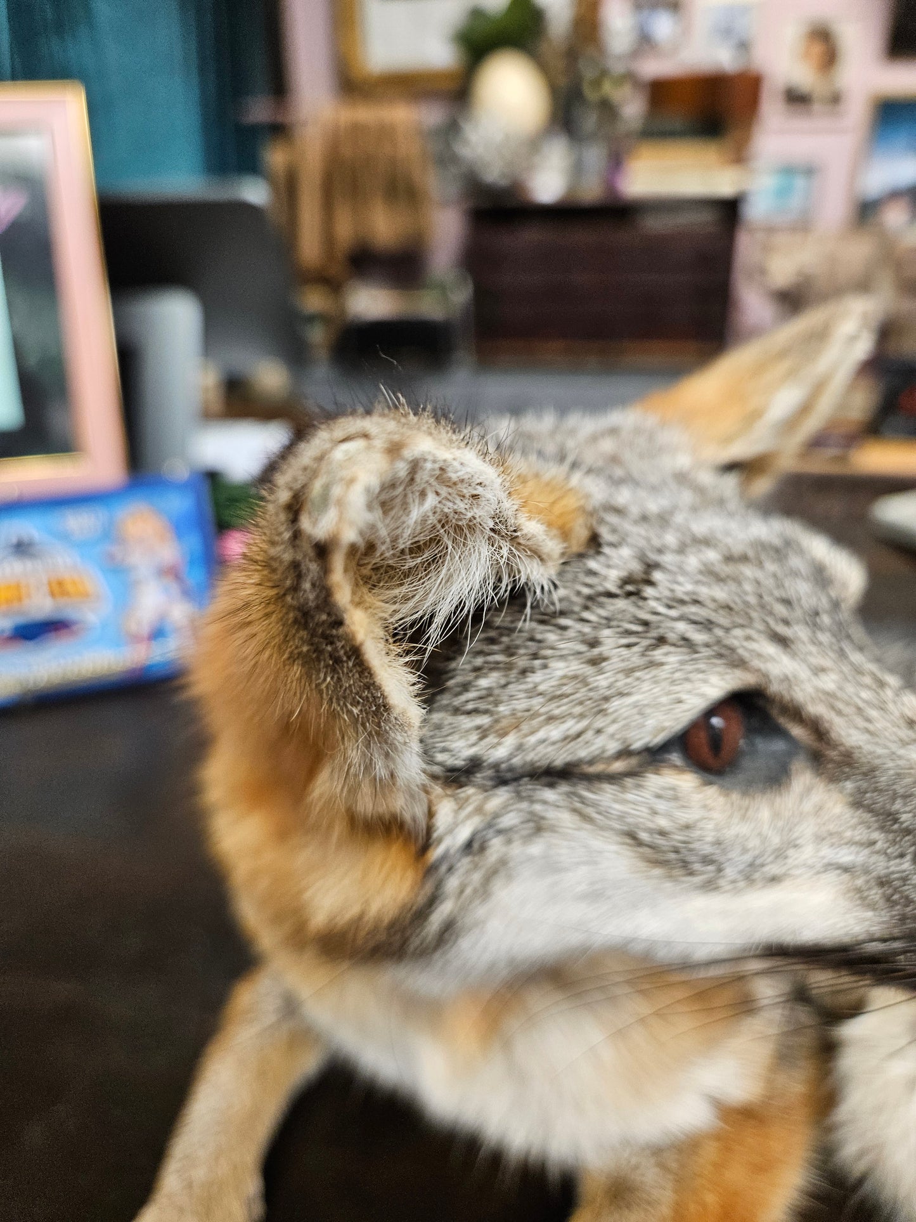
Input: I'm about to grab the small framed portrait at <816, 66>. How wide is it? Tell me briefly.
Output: Probably around 0.4 feet.
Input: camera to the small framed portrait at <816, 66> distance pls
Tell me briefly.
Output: 6.3 feet.
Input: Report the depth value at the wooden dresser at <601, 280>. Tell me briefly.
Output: 7.1 feet or so.
